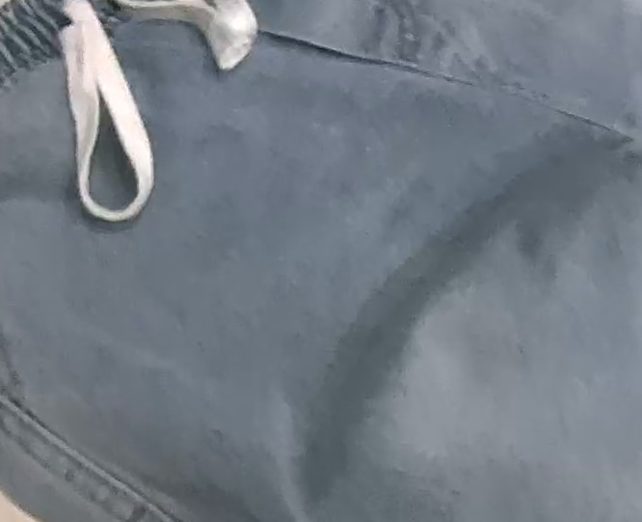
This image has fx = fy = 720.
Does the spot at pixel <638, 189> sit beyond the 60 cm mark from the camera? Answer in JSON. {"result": false}
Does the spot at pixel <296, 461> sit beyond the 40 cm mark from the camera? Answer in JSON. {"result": false}
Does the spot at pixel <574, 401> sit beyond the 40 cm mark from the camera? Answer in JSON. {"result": false}
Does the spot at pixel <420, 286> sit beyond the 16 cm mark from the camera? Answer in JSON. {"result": true}
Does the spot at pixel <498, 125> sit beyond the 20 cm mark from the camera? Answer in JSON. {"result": true}
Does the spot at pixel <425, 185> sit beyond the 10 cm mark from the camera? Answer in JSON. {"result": true}
